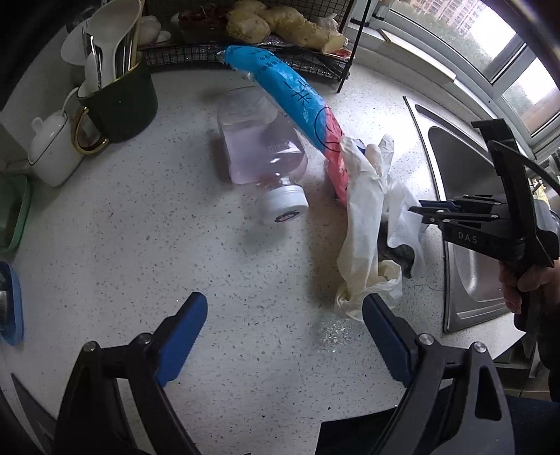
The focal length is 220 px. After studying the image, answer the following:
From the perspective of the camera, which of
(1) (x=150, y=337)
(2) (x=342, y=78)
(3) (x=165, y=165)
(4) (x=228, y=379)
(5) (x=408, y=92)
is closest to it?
(1) (x=150, y=337)

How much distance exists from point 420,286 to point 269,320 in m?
0.19

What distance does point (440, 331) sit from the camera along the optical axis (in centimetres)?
21.4

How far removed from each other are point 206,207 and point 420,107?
482mm

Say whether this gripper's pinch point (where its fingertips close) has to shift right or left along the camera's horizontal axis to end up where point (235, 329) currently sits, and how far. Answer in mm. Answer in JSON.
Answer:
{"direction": "left", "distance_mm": 44}

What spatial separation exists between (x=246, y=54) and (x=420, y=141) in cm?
32.9

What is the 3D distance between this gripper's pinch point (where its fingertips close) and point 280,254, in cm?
8.3

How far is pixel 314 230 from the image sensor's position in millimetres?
224

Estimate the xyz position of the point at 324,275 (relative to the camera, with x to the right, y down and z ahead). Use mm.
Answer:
(42, 41, 212)

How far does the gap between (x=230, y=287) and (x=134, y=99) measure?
0.25 meters

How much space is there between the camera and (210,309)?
0.19 m

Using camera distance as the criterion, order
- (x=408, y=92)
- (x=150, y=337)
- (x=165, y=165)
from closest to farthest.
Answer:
1. (x=150, y=337)
2. (x=165, y=165)
3. (x=408, y=92)

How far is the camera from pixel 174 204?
0.681 ft

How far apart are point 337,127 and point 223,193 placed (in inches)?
5.32

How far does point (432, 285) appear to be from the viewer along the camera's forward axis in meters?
0.23

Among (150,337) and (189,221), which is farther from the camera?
(189,221)

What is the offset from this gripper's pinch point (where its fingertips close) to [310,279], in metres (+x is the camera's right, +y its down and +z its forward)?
(0.028, 0.009, 0.079)

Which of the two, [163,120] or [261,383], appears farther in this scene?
[163,120]

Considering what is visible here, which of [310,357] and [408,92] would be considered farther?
[408,92]

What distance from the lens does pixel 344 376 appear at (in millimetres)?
185

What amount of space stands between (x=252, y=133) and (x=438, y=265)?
29.4 centimetres

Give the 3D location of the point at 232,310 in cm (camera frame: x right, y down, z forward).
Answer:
(-4.8, 7.1, 18.9)

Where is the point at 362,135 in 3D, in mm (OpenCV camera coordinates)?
(119, -149, 278)

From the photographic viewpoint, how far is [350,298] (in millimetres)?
173

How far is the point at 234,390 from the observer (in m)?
0.17

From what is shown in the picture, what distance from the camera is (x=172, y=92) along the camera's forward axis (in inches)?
9.89

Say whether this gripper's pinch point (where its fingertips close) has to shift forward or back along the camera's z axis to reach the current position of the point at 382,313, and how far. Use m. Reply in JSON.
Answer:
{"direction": "back", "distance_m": 0.041}
